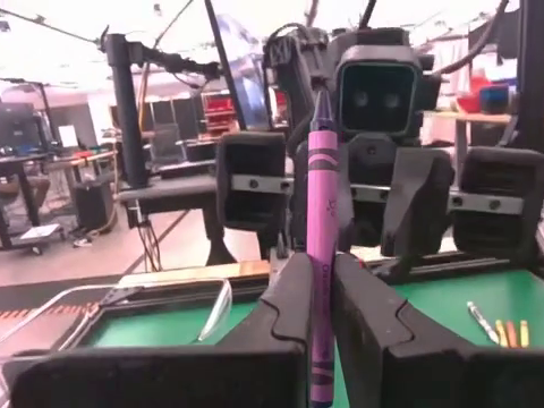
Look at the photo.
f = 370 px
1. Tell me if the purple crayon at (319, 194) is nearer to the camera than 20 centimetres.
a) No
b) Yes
b
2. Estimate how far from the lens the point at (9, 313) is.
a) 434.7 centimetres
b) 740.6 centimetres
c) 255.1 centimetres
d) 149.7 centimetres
c
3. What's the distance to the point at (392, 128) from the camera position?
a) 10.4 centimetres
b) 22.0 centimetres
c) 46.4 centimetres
b
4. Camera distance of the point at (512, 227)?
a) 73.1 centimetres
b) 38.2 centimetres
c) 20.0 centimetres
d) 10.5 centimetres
c
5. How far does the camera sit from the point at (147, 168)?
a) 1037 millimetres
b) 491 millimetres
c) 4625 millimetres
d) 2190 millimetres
a
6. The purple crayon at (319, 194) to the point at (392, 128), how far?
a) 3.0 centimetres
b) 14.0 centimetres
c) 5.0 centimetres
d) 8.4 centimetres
b
